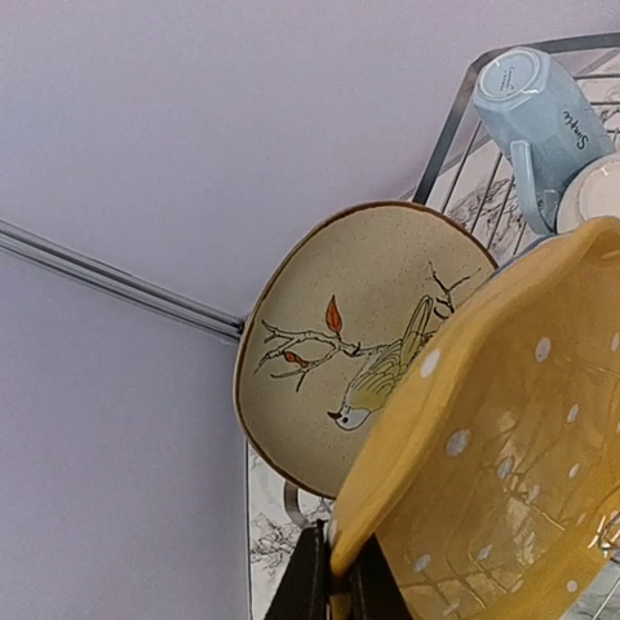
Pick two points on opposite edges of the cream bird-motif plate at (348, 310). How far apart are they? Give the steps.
Actual span ~ 17.3 cm
Opposite edges: (258, 450), (428, 210)
Span in the image = sqrt((428 - 258)**2 + (450 - 210)**2) = 294 px
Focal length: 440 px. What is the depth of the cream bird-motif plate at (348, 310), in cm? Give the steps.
Depth = focal length * actual span / span in the image = 440 * 17.3 / 294 = 25.9 cm
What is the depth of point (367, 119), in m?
0.428
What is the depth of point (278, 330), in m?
0.240
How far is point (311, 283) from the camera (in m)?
0.242
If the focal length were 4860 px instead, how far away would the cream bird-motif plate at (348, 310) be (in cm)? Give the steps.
Depth = focal length * actual span / span in the image = 4860 * 17.3 / 294 = 286.0 cm
